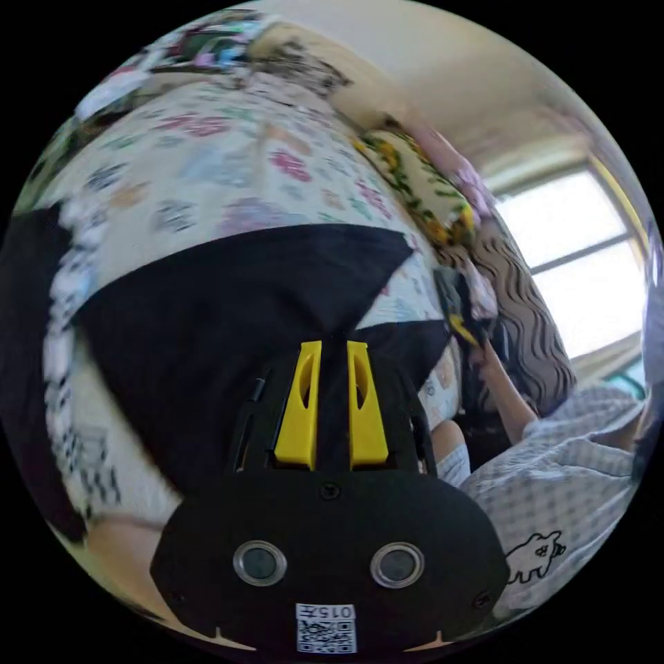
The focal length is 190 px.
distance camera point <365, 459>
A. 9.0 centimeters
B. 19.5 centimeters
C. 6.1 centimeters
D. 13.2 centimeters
C
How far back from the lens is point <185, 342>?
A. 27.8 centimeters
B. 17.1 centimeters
B
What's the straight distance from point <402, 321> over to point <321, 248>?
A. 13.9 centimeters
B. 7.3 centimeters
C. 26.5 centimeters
C
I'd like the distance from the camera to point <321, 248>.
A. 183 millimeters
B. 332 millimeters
B
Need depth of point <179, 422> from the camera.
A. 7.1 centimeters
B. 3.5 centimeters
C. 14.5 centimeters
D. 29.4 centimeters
C
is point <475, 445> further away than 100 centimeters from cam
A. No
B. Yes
A
